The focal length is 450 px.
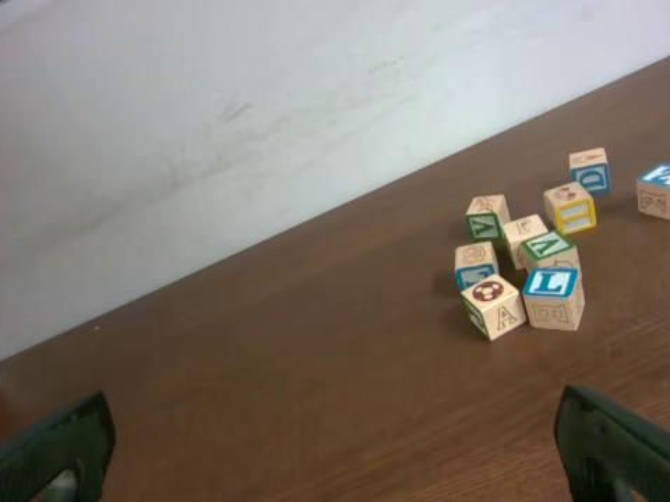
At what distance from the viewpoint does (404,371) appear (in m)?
0.33

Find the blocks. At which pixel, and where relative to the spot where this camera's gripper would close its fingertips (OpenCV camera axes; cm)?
[525,229], offset (15.3, -5.1, 26.7)

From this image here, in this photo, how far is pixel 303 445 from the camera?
31.5 centimetres

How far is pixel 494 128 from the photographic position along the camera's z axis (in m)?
0.62

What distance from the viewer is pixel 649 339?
0.27 m

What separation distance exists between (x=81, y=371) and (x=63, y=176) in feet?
0.80

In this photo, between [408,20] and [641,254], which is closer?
[641,254]

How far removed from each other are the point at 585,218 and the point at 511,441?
21.0 centimetres

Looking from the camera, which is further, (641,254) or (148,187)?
(148,187)

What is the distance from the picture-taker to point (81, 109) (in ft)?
1.77

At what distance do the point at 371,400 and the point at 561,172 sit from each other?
321mm

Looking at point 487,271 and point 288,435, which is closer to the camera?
point 288,435

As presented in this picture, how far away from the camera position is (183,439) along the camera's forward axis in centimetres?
36.9

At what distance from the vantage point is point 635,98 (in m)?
0.54

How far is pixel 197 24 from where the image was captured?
1.692 ft

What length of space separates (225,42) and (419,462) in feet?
1.59

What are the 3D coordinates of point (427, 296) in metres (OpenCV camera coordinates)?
(0.081, 0.039, 0.393)

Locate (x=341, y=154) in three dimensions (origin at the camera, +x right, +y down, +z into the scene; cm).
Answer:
(0.8, -12.9, 60.5)
